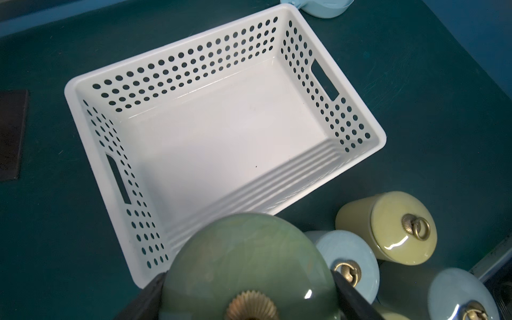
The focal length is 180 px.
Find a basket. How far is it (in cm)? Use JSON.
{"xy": [224, 121], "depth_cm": 30.6}
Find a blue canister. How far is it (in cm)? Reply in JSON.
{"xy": [347, 254], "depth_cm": 18.8}
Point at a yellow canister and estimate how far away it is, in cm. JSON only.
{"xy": [390, 219], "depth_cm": 20.3}
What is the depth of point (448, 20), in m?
0.426
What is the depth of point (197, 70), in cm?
29.4
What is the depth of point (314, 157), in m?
0.307
